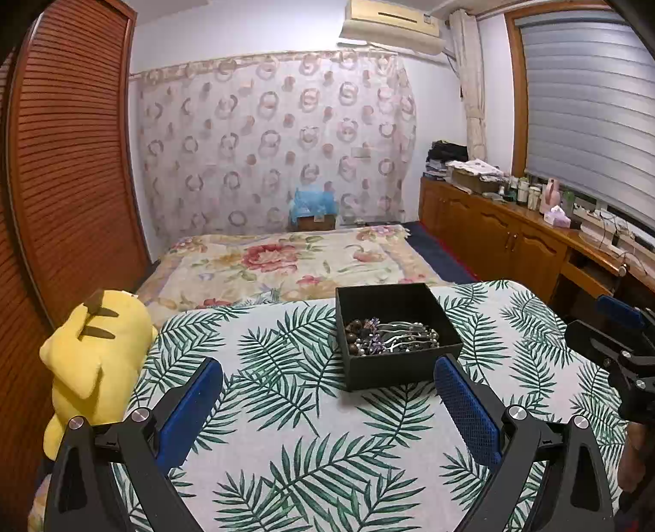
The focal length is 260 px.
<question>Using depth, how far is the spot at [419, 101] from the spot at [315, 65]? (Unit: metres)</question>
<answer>About 0.926 m</answer>
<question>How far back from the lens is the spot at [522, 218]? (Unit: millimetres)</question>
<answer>About 1189 mm</answer>
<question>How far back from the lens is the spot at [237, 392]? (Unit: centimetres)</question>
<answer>About 26.0 cm</answer>
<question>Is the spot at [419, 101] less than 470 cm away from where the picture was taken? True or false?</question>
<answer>True</answer>
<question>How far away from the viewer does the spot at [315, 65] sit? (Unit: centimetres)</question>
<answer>About 164.3 cm</answer>
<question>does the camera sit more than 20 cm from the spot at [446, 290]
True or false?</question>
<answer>True</answer>
